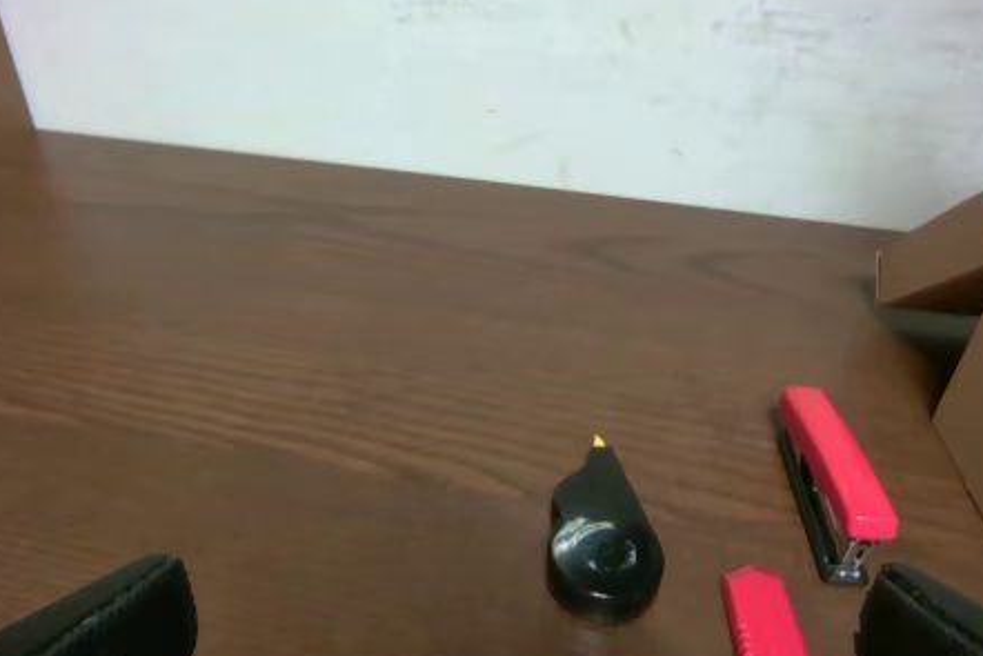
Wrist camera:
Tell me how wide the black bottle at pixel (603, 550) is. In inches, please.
1.7
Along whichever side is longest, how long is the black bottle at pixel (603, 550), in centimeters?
6.2
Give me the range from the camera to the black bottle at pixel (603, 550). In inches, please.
11.0
